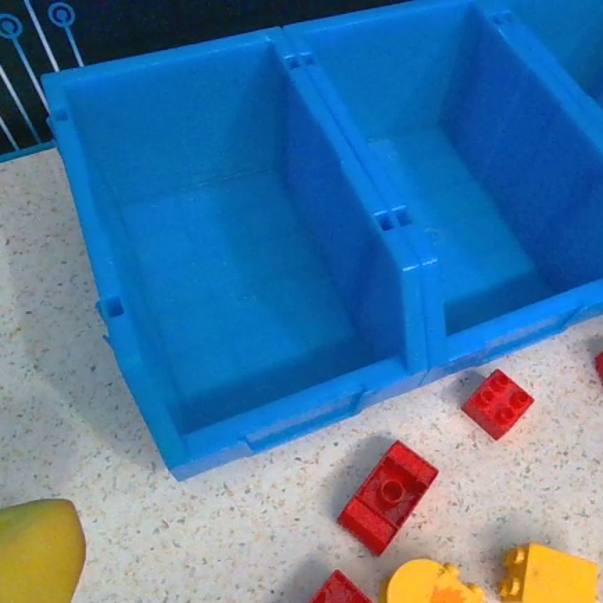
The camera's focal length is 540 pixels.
To pick up the blue bin at pixel (x=259, y=288), how wide is it across (inches)? Round it. Digits only.
=> 6
closer to camera: the red lego at pixel (x=375, y=513) or the blue bin at pixel (x=259, y=288)?
=> red lego
Can you estimate how far the blue bin at pixel (x=259, y=288) is from the red lego at pixel (x=375, y=513) (inches)? Round it. Digits only.
=> 7
Before I go further, how long is the red lego at pixel (x=375, y=513) (inches)? Round it. Digits only.
=> 2
